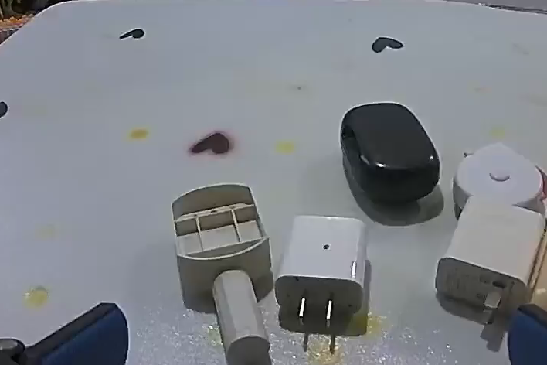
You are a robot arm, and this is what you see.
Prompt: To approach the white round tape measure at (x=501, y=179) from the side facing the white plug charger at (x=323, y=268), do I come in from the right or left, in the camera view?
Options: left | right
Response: left

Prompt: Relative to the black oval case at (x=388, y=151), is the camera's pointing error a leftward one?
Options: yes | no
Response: yes

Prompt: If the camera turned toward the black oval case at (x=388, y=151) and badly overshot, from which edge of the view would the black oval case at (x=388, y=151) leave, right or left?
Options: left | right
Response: left

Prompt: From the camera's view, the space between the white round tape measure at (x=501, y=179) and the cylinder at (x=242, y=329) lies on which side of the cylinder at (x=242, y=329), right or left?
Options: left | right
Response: right

